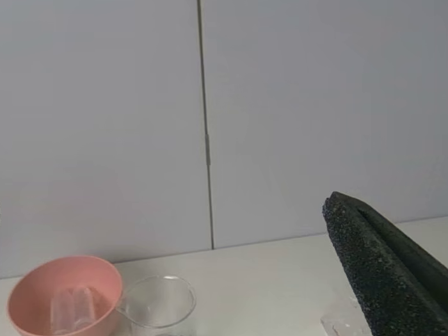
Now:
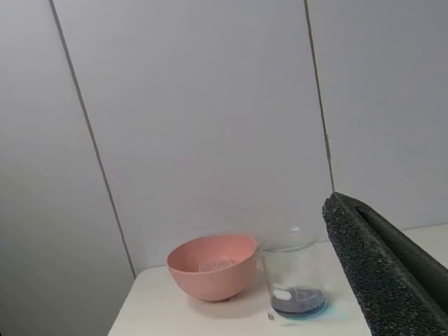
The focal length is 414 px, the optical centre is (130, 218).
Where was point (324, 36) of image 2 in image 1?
[213, 15]
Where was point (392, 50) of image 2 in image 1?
[287, 43]
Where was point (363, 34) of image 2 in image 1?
[258, 19]
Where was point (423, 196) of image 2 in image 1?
[298, 207]
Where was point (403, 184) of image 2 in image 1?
[281, 195]
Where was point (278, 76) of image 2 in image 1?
[152, 61]
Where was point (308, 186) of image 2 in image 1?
[182, 194]
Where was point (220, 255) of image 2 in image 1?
[79, 282]
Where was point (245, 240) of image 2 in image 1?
[109, 268]
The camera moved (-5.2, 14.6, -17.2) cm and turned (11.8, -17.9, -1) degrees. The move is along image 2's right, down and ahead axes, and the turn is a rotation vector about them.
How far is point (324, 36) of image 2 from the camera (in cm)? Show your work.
Same point in image 1: (213, 15)
Lens distortion: small
Without the rotation = (213, 15) rotated by (-11.8, 17.9, 1) degrees = (352, 98)
Disparity in y = 98 - 36 = 62 px
Pixels from centre = 98 - 218 = -120 px
Depth = (focal length * move down - pixels from centre * move ahead) / disparity = (414 * 14.6 - (-120) * (-17.2)) / 62 = (6044.4 - 2064) / 62 = 3980.4 / 62 = 64.2 cm
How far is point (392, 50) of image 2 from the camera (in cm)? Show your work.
Same point in image 1: (287, 43)
Lens distortion: small
Without the rotation = (287, 43) rotated by (-11.8, 17.9, 1) degrees = (446, 119)
Disparity in y = 119 - 50 = 69 px
Pixels from centre = 119 - 218 = -99 px
Depth = (focal length * move down - pixels from centre * move ahead) / disparity = (414 * 14.6 - (-99) * (-17.2)) / 69 = (6044.4 - 1702.8) / 69 = 4341.6 / 69 = 62.9 cm
